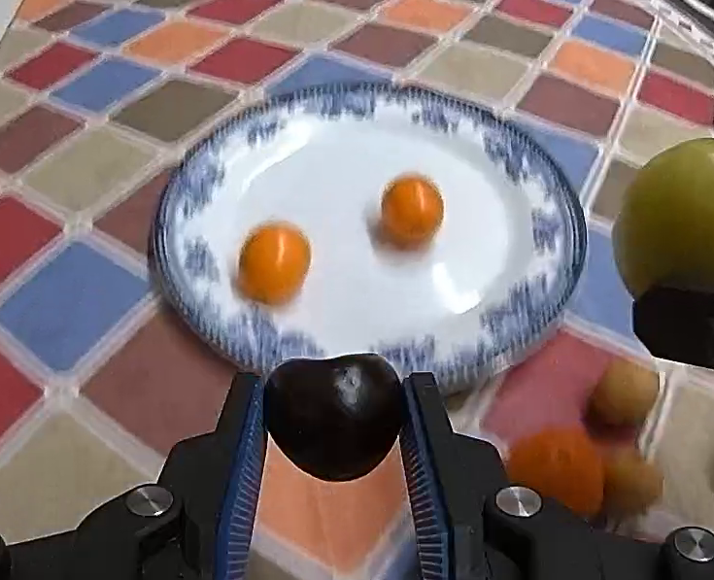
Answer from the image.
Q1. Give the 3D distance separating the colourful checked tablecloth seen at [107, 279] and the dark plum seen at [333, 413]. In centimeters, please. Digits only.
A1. 20.6

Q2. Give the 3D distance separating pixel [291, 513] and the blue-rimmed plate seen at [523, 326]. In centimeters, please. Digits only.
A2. 12.2

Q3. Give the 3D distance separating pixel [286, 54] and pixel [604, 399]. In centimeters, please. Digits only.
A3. 33.0

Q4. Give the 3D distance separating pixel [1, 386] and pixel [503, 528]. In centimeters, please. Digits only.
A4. 24.0

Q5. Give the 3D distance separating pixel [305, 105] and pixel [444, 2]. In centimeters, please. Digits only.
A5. 22.7

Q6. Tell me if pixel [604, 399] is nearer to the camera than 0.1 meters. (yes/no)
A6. No.

